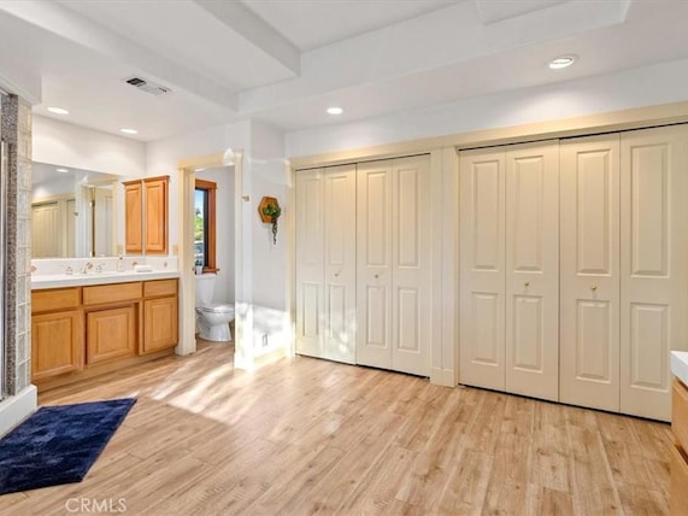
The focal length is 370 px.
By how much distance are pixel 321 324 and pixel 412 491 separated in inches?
87.5

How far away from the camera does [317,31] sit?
2.76 meters

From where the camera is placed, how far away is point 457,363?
124 inches

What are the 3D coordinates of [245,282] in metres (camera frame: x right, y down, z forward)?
(-0.95, 0.24, 3.60)

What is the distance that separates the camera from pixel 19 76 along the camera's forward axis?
241cm

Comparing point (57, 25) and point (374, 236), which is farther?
point (374, 236)

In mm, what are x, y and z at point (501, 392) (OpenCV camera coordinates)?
(1274, 1082, 2980)

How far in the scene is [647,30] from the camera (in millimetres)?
2043

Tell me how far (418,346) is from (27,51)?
11.4 ft

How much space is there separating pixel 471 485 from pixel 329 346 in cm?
218

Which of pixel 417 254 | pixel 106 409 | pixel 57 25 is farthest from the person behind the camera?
pixel 417 254

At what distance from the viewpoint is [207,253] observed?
5.51m

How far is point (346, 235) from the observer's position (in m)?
3.71

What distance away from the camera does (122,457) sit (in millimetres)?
2082

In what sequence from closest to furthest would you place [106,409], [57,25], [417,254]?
[57,25] → [106,409] → [417,254]

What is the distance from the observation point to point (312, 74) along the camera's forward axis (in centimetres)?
300

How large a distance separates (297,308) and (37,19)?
294 centimetres

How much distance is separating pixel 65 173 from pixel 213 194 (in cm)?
204

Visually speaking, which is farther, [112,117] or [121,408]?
[112,117]

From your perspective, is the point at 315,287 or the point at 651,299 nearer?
the point at 651,299

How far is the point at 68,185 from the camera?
3692 millimetres

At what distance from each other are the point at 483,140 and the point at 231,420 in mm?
2770

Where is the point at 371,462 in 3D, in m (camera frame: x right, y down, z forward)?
(0.15, 1.11, 2.03)
